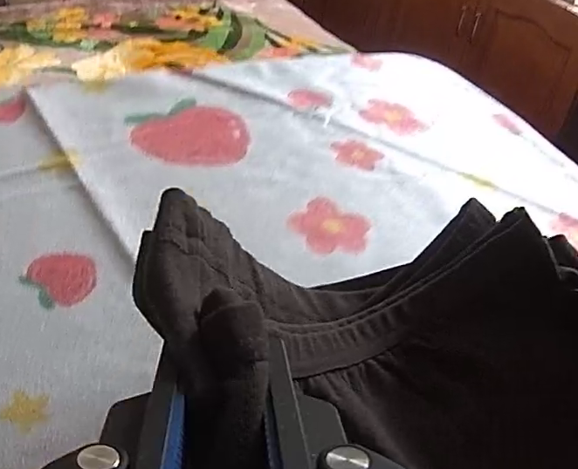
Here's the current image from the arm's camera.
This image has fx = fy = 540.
pixel (122, 206) depth (from camera) (m) = 0.267
wooden cabinet pixel = (498, 16)
